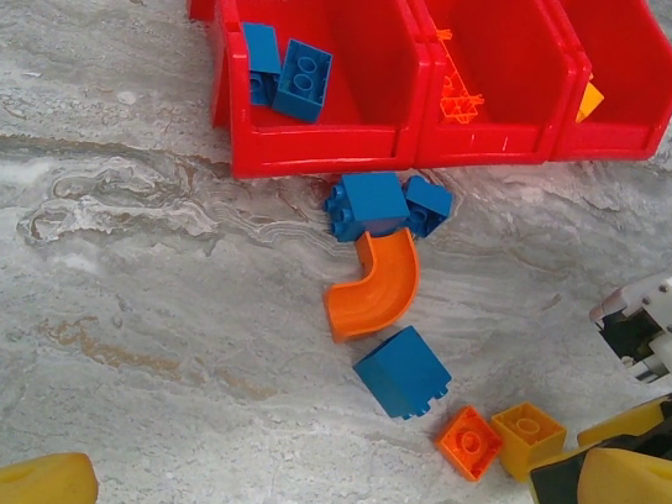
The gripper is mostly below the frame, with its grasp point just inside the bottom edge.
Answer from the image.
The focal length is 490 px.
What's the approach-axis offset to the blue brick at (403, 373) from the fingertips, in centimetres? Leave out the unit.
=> 15.4
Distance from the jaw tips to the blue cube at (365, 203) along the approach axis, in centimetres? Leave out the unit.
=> 22.2
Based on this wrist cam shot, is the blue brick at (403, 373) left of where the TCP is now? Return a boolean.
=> False
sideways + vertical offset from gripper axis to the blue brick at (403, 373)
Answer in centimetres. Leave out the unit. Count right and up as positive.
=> [+3.8, -8.1]
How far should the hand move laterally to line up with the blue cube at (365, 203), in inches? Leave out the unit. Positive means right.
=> +0.7
